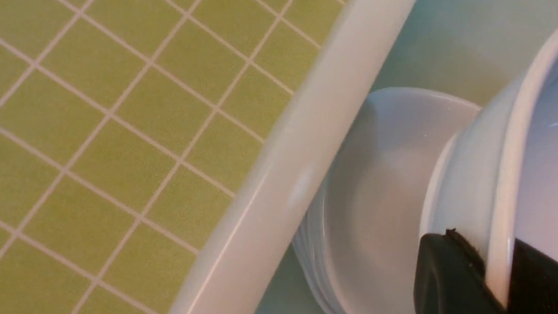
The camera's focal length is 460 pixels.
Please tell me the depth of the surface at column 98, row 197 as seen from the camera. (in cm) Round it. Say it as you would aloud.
twenty-six centimetres
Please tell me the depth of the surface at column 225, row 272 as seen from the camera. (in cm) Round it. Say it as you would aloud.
twelve centimetres
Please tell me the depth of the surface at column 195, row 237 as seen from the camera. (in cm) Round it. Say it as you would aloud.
twenty-seven centimetres
